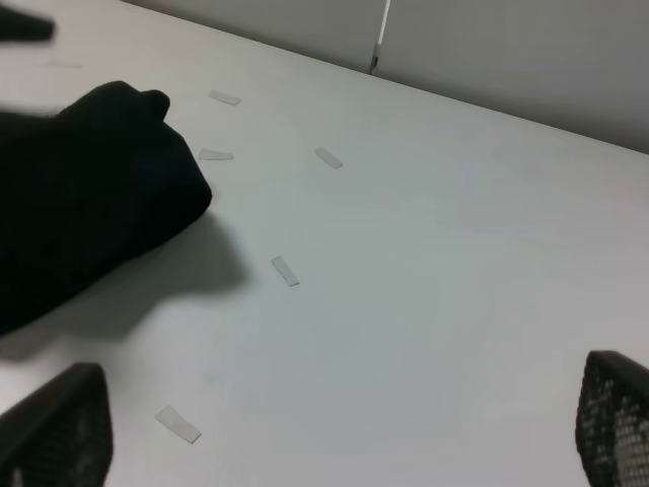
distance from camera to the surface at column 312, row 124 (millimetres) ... 625
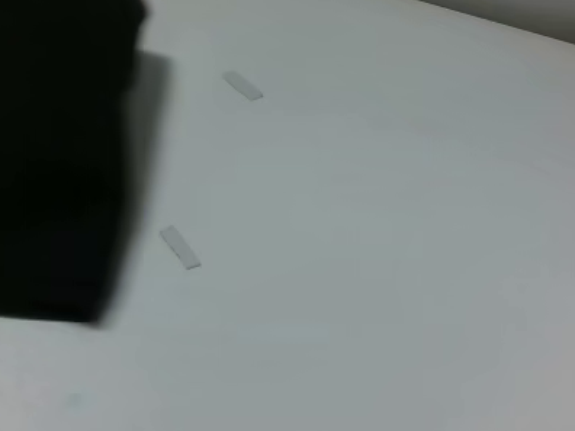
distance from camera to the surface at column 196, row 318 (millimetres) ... 447
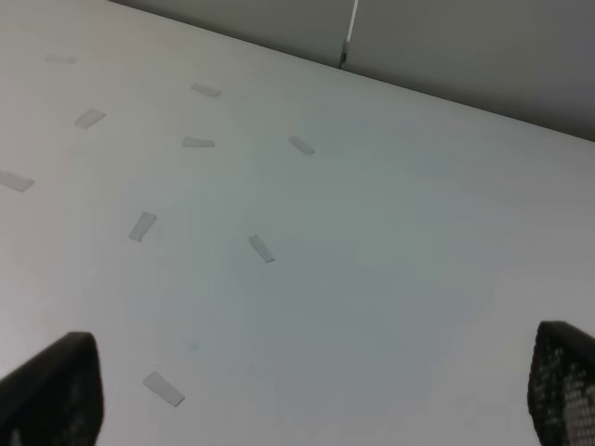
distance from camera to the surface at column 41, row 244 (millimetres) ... 446
